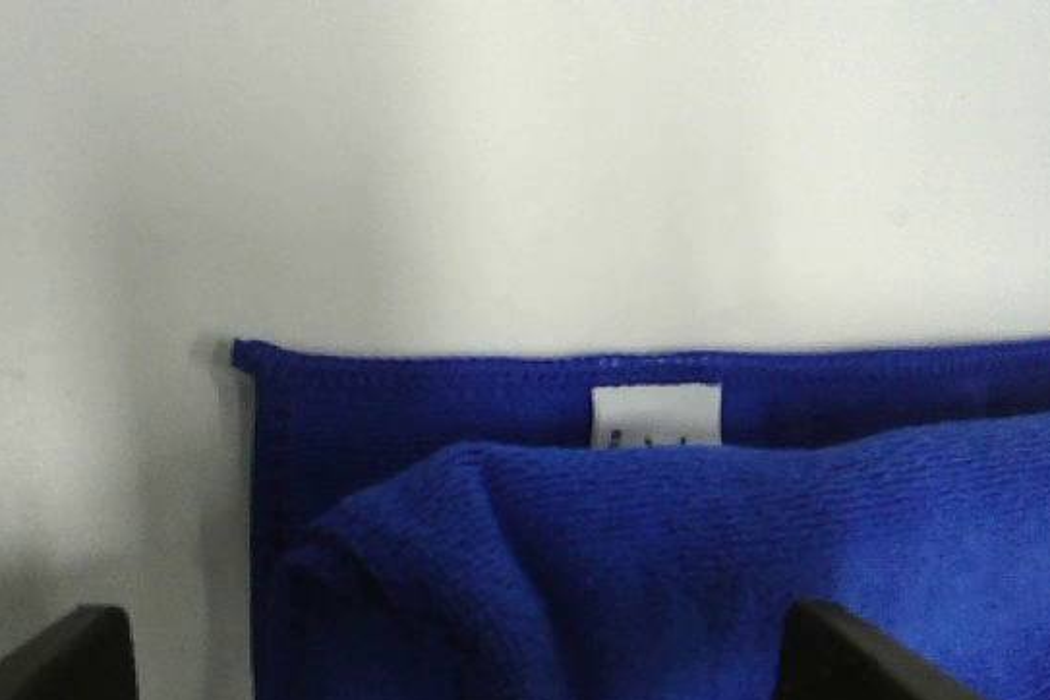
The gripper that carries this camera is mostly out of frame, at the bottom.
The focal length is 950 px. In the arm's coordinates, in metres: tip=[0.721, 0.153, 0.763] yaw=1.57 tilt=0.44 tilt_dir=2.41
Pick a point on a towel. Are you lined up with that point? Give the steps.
Towel: pixel (617, 637)
Going straight down, the gripper lands at: (446, 664)
Gap right in the image: about 0.023 m
Gap up in the image: about 0.003 m
Image right, in the arm's axes = (cos(yaw), sin(yaw)) = (cos(1.57), sin(1.57)) = (0.001, 1.000)
Image up, in the arm's axes = (-sin(yaw), cos(yaw)) = (-1.000, 0.001)
Move = gap right * image right + gap up * image up = 0.023 * (0.001, 1.000) + 0.003 * (-1.000, 0.001) = (-0.003, 0.023) m
Target = tip + move = (0.721, 0.153) + (-0.003, 0.023) = (0.718, 0.176) m
Length of the move = sqrt((-0.003)^2 + 0.023^2) = 0.023 m
Lined up (within 0.02 m)? 0.023 >= 0.02, so no
